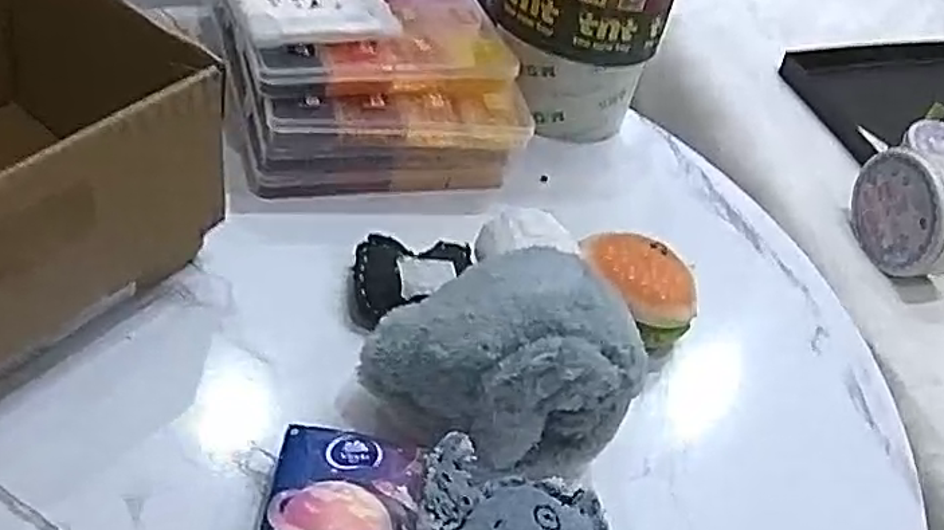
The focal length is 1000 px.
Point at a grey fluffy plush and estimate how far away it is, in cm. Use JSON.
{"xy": [525, 357], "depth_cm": 32.3}
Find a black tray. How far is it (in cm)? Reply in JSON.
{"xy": [861, 91], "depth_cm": 111.5}
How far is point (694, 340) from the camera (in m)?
0.445
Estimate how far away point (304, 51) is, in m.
0.444
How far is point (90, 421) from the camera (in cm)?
37.1
